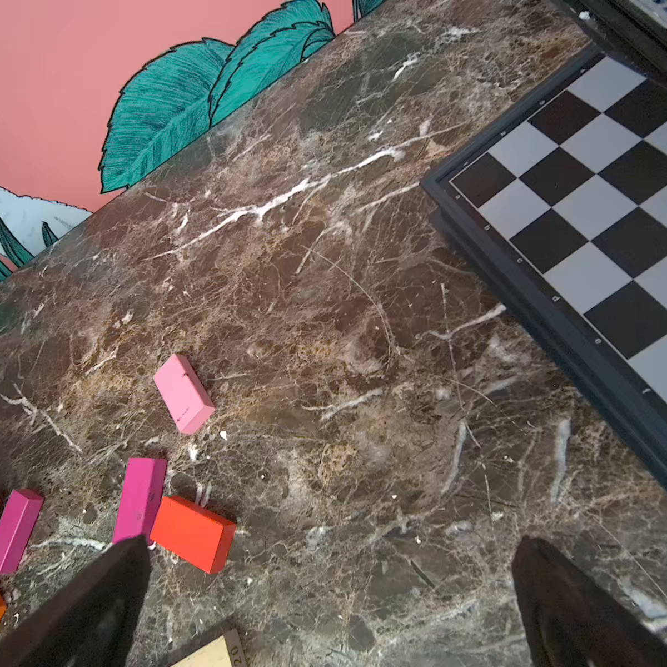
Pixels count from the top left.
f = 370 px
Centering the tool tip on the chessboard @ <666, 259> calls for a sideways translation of 16.1 cm right.
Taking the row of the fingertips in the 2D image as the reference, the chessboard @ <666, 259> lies above it.
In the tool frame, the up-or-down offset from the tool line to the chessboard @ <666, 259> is 4.1 cm up.
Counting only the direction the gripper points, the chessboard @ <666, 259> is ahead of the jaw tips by 11.6 cm.
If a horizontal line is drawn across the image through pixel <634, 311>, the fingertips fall below it.
